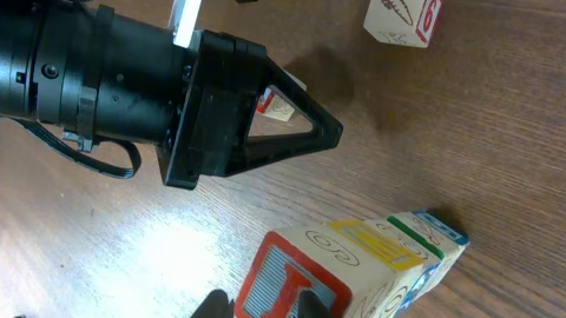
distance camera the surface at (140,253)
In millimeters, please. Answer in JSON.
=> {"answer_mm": 368}
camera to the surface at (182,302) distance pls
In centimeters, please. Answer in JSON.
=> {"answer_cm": 33.3}
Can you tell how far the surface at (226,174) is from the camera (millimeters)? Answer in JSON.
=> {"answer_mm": 188}
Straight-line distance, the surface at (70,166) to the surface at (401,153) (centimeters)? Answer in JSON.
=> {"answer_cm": 39.3}
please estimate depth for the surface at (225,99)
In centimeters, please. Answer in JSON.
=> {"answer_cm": 15.5}
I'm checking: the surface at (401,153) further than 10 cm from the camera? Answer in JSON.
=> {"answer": true}
